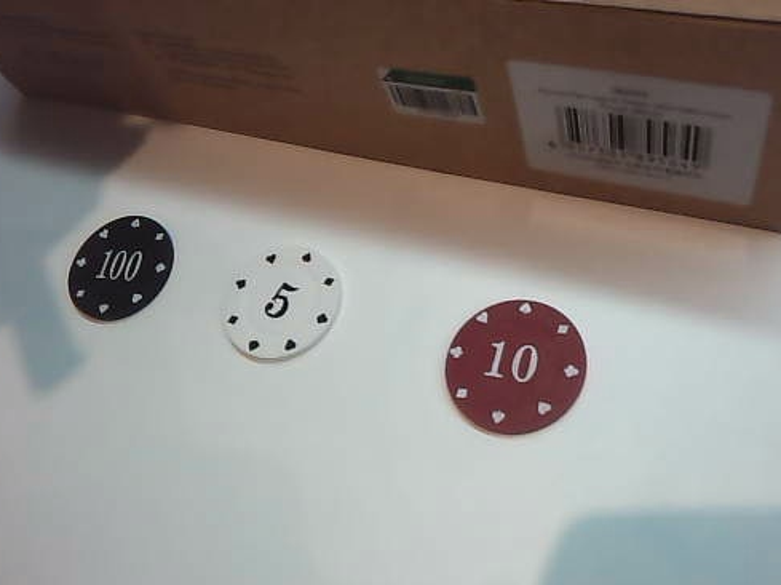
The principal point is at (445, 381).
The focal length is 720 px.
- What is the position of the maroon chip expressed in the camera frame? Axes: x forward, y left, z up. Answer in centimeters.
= (19.7, -1.9, 0.6)
